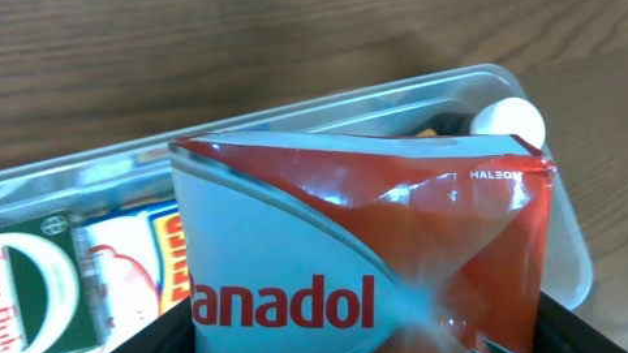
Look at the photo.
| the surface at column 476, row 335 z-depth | 7.0 centimeters. |
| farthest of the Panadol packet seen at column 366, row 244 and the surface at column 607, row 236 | The surface at column 607, row 236. |
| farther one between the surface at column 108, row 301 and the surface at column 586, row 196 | The surface at column 586, row 196. |
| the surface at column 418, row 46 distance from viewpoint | 32.1 centimeters. |
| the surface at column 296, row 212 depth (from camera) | 6.8 centimeters. |
